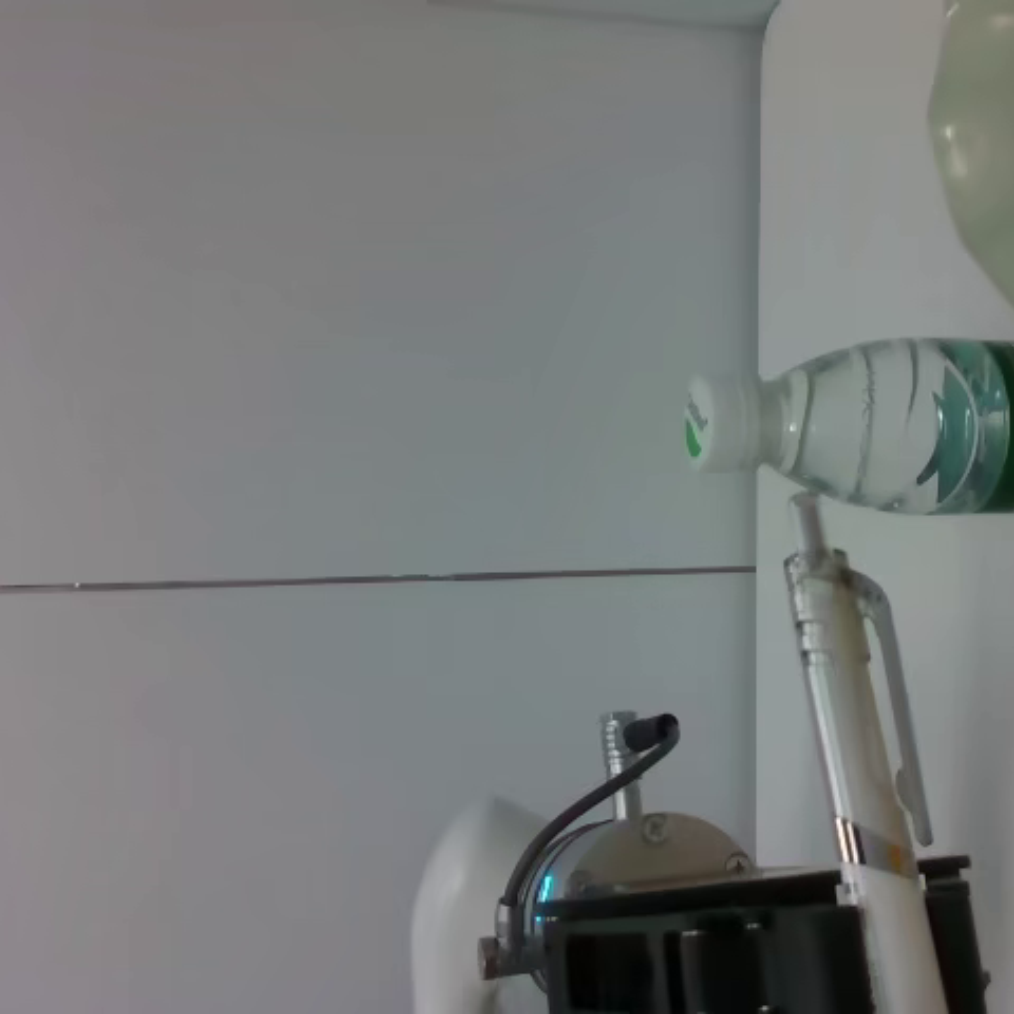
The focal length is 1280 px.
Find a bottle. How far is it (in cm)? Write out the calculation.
Pixel: (905, 423)
Edges: (954, 341), (954, 512)
Apparent size = 512 - 341 = 171 px
Real size ≈ 5.6 cm
Depth = focal length · real size / apparent size = 1280 · 5.6 / 171 = 41.9 cm
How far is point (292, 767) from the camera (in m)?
0.828
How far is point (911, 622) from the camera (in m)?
0.656
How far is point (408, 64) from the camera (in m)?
0.836
